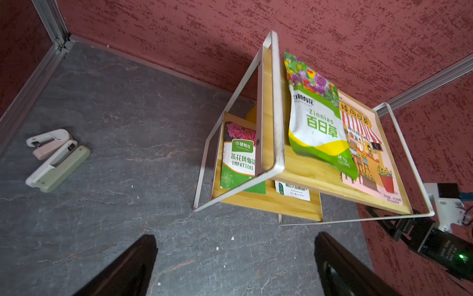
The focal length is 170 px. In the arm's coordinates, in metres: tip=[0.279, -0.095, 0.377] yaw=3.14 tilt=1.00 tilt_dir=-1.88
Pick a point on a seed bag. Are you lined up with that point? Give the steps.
Seed bag: pixel (317, 137)
Where the gripper would land if it went straight down: (168, 236)
Gap right in the picture ~ 0.135 m
Gap up in the picture ~ 0.109 m
Picture right, in the arm's axes = (cos(yaw), sin(yaw)) = (cos(3.14), sin(3.14)) = (-1.000, 0.002)
Picture up, in the arm's axes = (-sin(yaw), cos(yaw)) = (-0.002, -1.000)
Move = gap right * picture right + gap up * picture up = 0.135 * (-1.000, 0.002) + 0.109 * (-0.002, -1.000) = (-0.135, -0.109) m
New position = tip + move = (0.279, -0.095) + (-0.135, -0.109) = (0.144, -0.204) m
Distance to move = sqrt((-0.135)**2 + (-0.109)**2) = 0.174 m
Lined up (within 0.02 m)? 0.174 >= 0.02, so no
